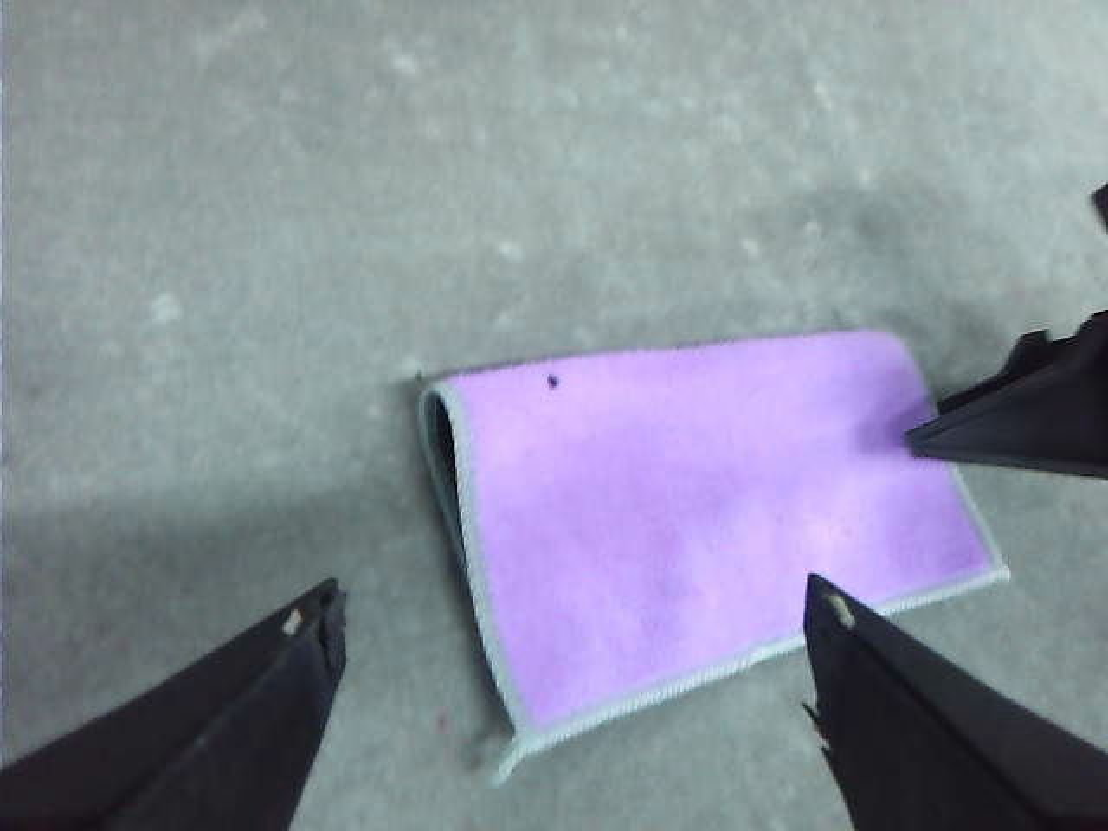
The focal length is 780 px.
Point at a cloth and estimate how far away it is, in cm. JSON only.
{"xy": [644, 502], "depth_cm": 29.2}
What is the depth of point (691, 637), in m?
0.28
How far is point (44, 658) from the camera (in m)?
0.20
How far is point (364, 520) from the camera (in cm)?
25.1
